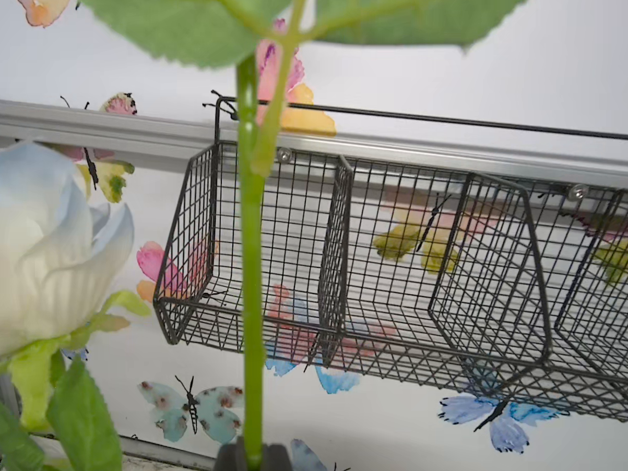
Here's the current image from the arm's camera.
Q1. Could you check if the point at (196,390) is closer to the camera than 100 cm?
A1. Yes

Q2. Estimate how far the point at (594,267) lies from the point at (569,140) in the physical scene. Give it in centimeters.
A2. They're about 12.4 cm apart.

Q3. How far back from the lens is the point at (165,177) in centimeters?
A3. Close to 34.4 cm.

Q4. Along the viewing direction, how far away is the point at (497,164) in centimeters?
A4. The camera is 32.8 cm from the point at (497,164).

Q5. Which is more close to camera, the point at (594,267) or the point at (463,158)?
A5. Should be the point at (463,158).

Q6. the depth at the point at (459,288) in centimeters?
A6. Looks like 39.0 cm.

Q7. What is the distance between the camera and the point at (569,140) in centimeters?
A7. 34.2 cm or so.

